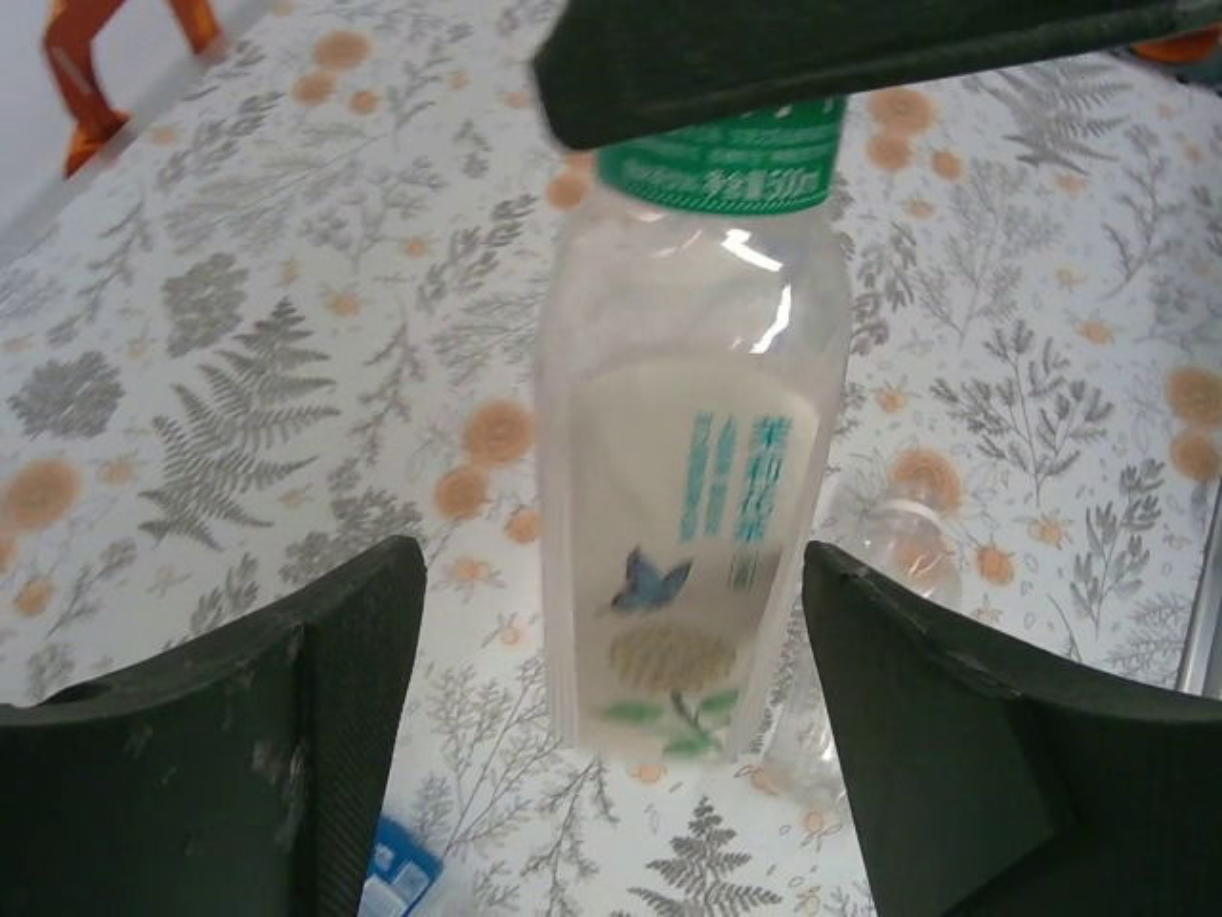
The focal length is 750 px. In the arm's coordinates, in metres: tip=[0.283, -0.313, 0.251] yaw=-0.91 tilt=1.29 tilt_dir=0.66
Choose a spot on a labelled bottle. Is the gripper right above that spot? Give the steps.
Labelled bottle: pixel (695, 480)
Where the gripper would land: (610, 554)
Offset right in the image ~ 0.015 m
Offset up in the image ~ 0.008 m
Image right, in the arm's axes = (cos(yaw), sin(yaw)) = (cos(-0.91), sin(-0.91)) = (0.614, -0.790)
Image up, in the arm's axes = (-sin(yaw), cos(yaw)) = (0.790, 0.614)
Move = offset right * image right + offset up * image up = 0.015 * (0.614, -0.790) + 0.008 * (0.790, 0.614) = (0.016, -0.007) m
Goal = tip + move = (0.283, -0.313) + (0.016, -0.007) = (0.299, -0.320) m
Length of the move = sqrt(0.016**2 + (-0.007)**2) = 0.017 m
Lined up (within 0.02 m)? 0.017 < 0.02, so yes
